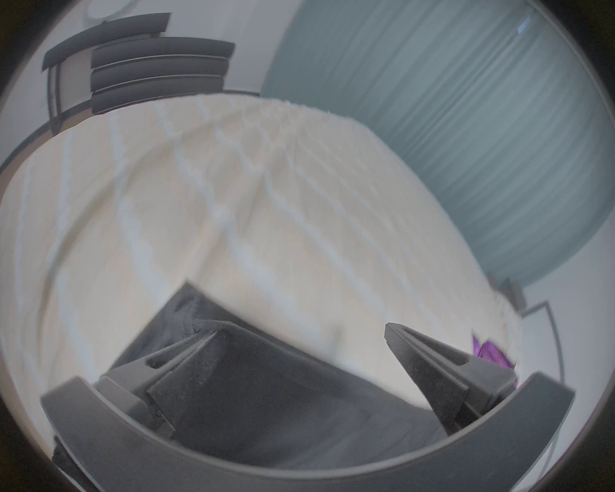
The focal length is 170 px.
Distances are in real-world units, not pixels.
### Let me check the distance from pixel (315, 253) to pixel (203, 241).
about 4.3 inches

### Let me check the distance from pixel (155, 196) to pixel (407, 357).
about 8.8 inches

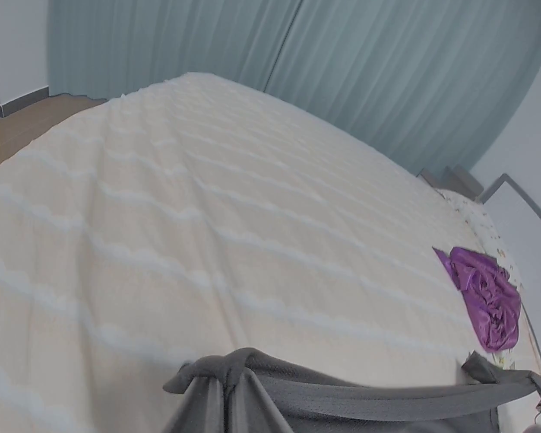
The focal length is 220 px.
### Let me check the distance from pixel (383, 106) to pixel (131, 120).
about 61.3 inches

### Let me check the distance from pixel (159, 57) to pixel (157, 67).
about 2.7 inches

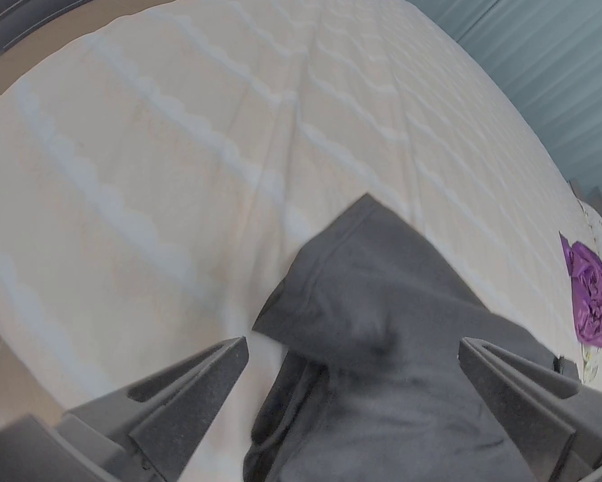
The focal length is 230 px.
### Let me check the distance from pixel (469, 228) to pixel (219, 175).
about 10.1 inches

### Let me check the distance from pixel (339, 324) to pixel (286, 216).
about 3.0 inches

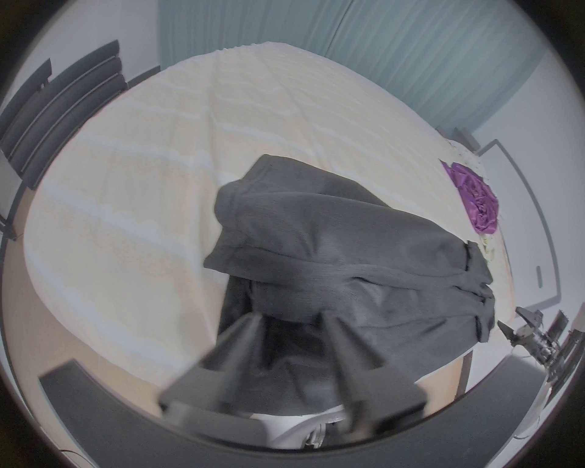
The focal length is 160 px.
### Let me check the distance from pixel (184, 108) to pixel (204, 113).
about 1.4 inches

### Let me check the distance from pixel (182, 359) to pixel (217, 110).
about 10.3 inches

